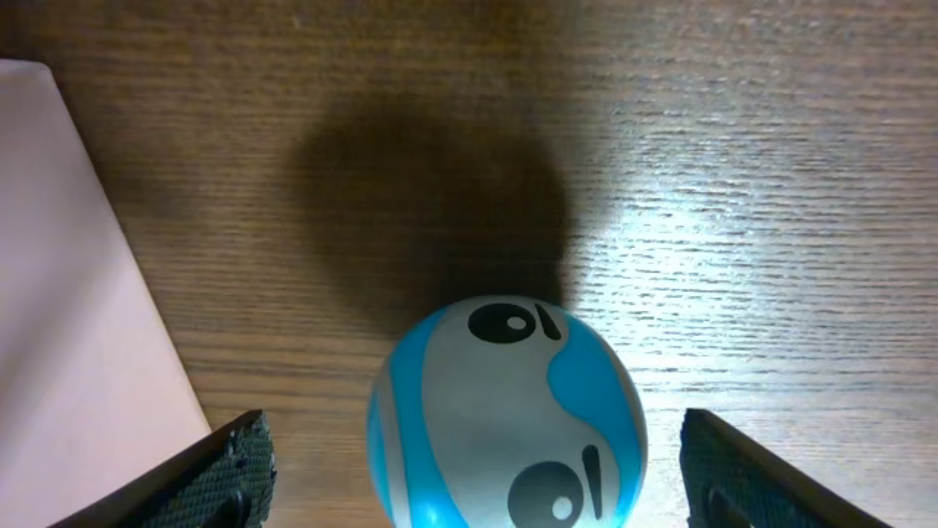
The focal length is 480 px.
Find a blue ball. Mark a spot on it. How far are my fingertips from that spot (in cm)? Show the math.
Where the fingertips would meet: at (463, 437), depth ≈ 9.5 cm
Blue ball: at (509, 440), depth ≈ 7.7 cm
Forward = object depth − fingertip depth = 7.7 − 9.5 = -1.8 cm
Right of the fingertips ≈ 0.7 cm
Down from the fingertips ≈ -0.6 cm
Distance = √(forward² + right² + down²) = √((-1.8)² + 0.7² + (-0.6)²) = 2.0 cm
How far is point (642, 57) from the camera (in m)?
0.085
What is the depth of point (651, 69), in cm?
8.6
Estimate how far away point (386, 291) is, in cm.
12.0
